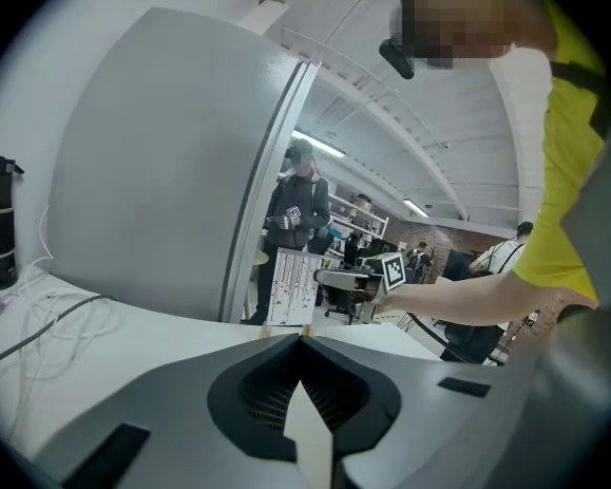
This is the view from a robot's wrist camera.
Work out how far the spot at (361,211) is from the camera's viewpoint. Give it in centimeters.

355.3cm

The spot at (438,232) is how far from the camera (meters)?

3.698m

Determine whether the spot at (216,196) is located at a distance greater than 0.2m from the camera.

yes

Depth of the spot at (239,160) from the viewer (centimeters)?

31.6cm

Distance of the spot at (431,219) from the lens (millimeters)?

3947mm

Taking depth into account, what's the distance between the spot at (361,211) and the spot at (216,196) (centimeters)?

362.3cm

